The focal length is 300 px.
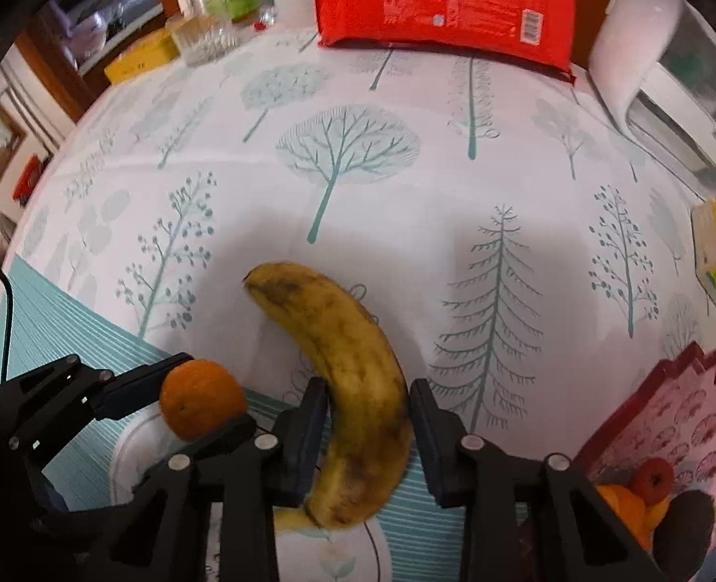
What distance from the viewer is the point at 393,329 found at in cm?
15.1

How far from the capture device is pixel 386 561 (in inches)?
4.35

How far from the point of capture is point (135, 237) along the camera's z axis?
0.180 meters

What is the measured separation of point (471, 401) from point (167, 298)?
7.51 inches

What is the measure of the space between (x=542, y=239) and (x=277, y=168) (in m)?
0.182

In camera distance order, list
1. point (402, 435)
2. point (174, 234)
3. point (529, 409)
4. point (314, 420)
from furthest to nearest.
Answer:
point (174, 234) → point (529, 409) → point (402, 435) → point (314, 420)

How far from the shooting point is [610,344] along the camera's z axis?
13.9cm

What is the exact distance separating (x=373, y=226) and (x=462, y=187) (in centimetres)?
6.5

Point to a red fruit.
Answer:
(651, 479)

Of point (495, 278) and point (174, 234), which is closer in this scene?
point (495, 278)

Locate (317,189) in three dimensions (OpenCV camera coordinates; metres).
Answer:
(-0.026, -0.064, 0.179)

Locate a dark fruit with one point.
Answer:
(682, 532)

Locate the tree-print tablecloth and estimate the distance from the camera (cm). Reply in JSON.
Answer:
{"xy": [348, 179], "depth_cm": 18.0}

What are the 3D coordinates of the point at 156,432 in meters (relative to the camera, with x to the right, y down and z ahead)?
(-0.127, 0.085, 0.137)

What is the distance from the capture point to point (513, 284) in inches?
6.07

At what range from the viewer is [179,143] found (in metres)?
0.208

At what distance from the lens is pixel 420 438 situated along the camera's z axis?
9.1 centimetres

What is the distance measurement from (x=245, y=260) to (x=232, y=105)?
0.170m

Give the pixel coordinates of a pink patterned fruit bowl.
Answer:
(677, 411)

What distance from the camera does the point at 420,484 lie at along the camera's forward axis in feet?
0.409

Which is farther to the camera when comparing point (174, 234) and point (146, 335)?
point (174, 234)

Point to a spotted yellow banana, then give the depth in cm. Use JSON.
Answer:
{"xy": [348, 387], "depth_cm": 11.4}
